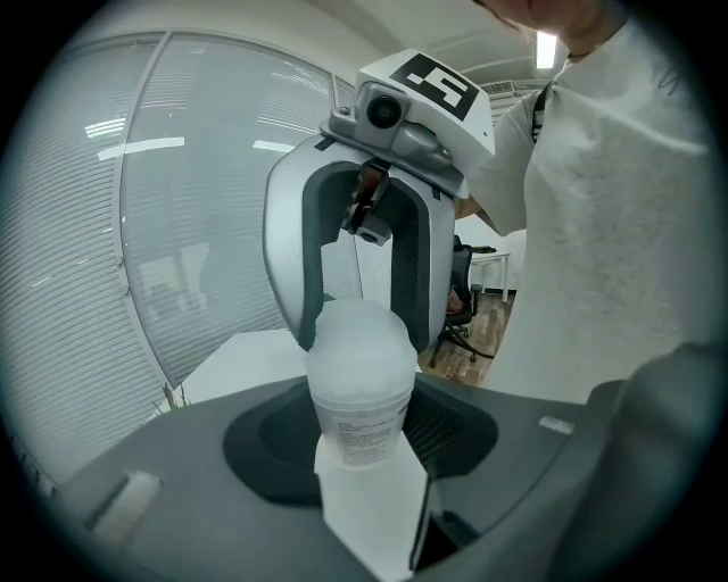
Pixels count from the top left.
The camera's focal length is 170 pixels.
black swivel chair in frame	yes
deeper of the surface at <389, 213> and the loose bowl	not in this picture
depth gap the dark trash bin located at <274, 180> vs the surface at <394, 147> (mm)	no dark trash bin visible
